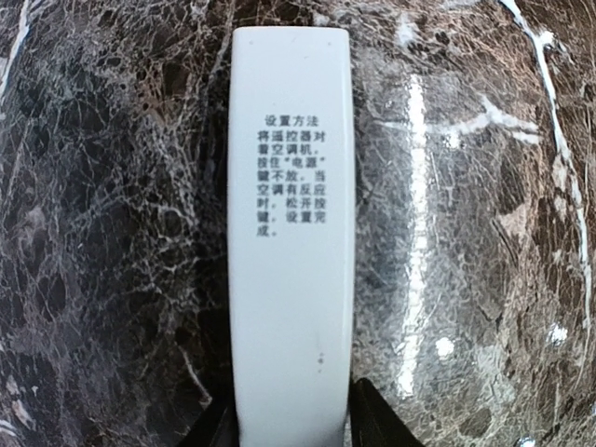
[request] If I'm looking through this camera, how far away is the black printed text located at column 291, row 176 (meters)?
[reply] 0.068 m.
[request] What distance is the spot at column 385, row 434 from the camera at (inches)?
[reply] 2.4 in.
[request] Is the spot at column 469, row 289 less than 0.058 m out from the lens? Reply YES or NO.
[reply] NO.
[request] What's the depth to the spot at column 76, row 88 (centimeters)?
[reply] 9.0 cm.
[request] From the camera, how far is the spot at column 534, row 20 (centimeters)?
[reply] 9.6 cm.
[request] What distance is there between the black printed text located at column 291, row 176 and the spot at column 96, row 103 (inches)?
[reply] 3.0 in.
